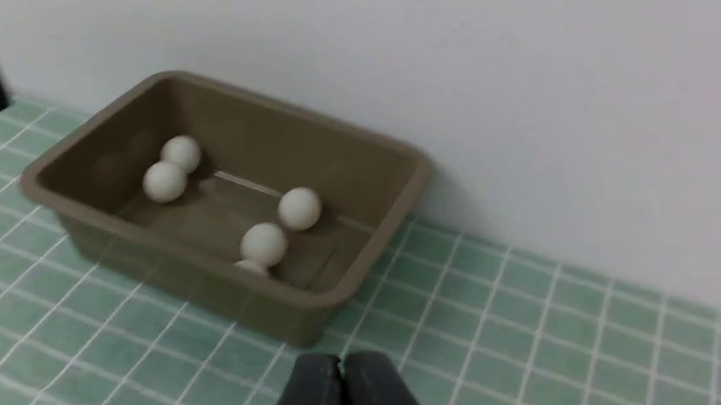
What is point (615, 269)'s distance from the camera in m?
0.745

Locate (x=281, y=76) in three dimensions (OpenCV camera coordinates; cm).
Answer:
(-7.6, -12.2, 75.2)

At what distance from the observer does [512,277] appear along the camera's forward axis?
739 millimetres

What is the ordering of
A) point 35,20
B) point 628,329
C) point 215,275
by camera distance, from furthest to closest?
point 35,20 → point 628,329 → point 215,275

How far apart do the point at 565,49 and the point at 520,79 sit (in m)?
0.046

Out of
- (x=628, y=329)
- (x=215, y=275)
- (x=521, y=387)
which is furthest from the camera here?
(x=628, y=329)

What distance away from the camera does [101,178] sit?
28.69 inches

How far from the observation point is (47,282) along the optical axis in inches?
26.78

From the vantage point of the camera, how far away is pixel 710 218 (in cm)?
68.0

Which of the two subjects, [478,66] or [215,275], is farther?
[478,66]

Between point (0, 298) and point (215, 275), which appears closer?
point (215, 275)

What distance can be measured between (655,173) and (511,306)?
166 millimetres

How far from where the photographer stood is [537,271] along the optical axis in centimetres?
74.8

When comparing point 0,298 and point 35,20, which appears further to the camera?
point 35,20

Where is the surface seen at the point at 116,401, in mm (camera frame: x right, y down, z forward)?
(-188, 153, 594)

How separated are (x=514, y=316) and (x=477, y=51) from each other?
0.767 feet

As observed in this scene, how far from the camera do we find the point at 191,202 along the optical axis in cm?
78.1

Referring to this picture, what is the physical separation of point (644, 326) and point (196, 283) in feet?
1.286

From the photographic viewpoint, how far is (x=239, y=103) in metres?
0.758

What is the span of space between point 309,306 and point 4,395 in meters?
0.247

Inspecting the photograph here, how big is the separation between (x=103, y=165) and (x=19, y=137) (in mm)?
172

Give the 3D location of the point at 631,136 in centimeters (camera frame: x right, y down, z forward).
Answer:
(22.2, -5.5, 66.0)

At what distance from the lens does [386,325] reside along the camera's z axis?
2.222ft
